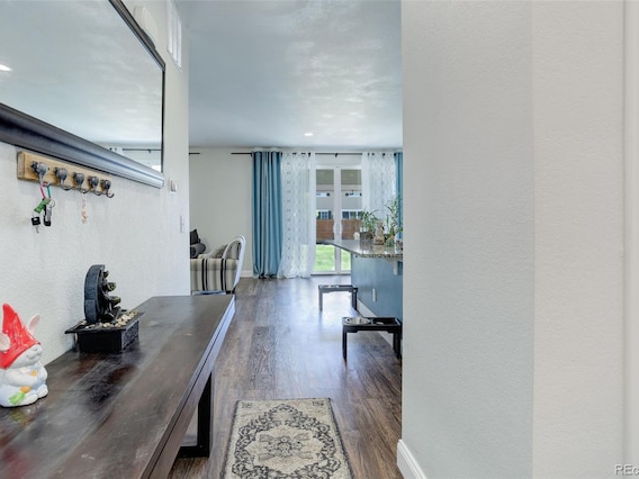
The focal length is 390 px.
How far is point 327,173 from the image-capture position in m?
8.05

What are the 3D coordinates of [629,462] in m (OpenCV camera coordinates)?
(0.72, 0.52, 0.90)

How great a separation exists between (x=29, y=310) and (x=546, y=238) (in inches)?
49.4

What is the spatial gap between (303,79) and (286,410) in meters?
3.19

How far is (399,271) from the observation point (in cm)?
321

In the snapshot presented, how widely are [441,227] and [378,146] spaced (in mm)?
6536

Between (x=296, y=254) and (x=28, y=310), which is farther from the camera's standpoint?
(x=296, y=254)

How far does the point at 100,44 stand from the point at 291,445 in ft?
6.08

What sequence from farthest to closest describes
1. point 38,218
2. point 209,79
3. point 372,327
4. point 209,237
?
point 209,237, point 209,79, point 372,327, point 38,218

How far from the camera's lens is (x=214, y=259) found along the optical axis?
534cm

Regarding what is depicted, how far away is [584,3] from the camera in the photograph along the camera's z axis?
2.81 feet

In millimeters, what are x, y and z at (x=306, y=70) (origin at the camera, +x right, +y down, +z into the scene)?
(-124, -1641, 3808)

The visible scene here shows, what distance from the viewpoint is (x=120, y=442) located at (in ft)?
2.25

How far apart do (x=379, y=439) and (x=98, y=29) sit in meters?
2.10

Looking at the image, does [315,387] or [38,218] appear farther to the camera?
[315,387]

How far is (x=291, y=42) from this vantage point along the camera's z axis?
3.22m

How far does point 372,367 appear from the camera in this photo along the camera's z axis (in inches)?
115

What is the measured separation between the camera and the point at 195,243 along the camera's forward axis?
7066mm

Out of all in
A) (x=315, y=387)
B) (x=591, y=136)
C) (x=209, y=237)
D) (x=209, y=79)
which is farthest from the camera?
(x=209, y=237)

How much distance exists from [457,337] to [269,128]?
213 inches

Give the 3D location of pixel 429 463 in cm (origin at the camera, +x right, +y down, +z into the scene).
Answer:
(40, 82, 143)

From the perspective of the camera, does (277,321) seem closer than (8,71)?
No

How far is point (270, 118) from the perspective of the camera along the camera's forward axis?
18.1 feet
